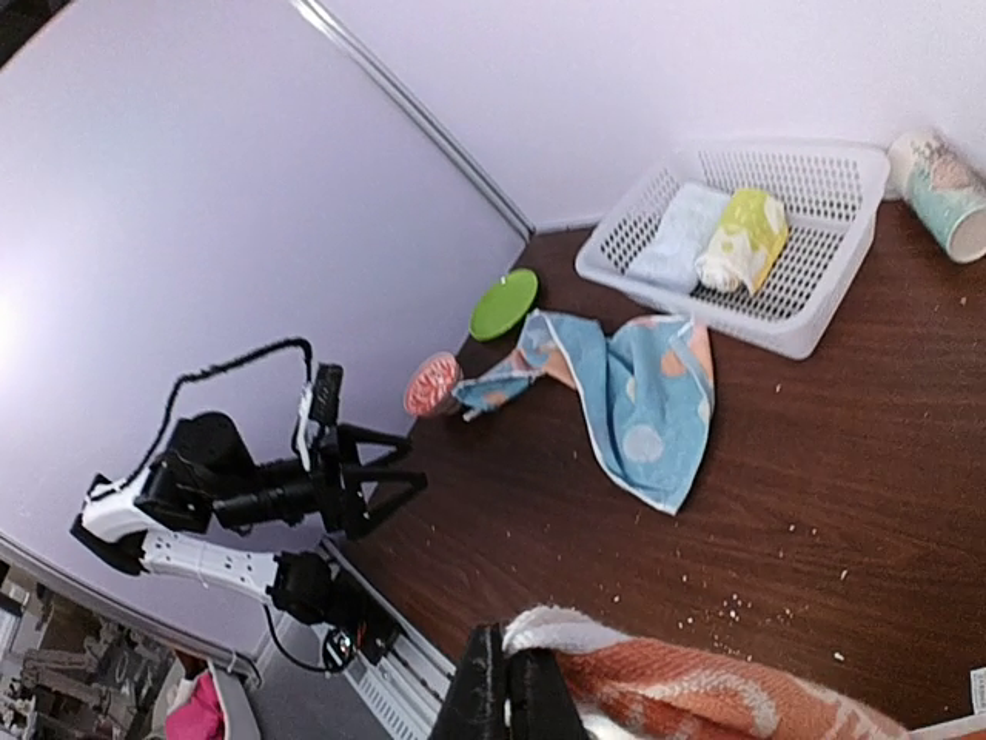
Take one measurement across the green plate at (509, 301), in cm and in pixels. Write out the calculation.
Real size ≈ 15.2 cm
Opposite edges: (473, 336), (535, 274)
Apparent size = √((535 - 473)² + (336 - 274)²) = 88 px
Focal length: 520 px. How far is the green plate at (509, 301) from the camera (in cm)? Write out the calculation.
Distance = focal length · real size / apparent size = 520 · 15.2 / 88 = 89.8 cm
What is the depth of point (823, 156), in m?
0.482
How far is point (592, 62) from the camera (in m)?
0.635
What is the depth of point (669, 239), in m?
0.634
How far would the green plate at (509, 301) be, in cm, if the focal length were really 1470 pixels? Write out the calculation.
Distance = focal length · real size / apparent size = 1470 · 15.2 / 88 = 253.9 cm
